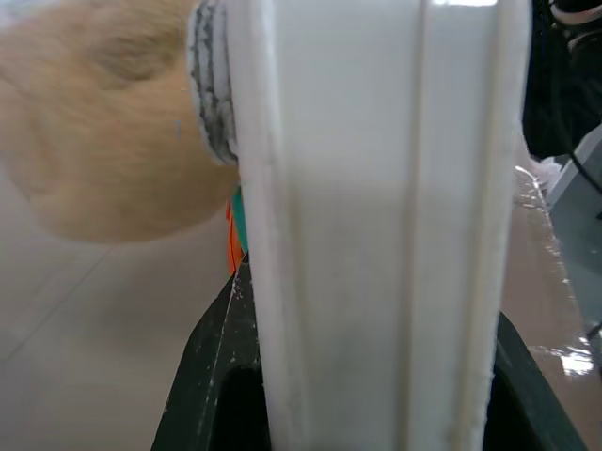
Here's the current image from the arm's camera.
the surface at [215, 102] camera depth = 61 mm.
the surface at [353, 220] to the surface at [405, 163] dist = 11 mm.
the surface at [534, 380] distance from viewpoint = 63 mm.
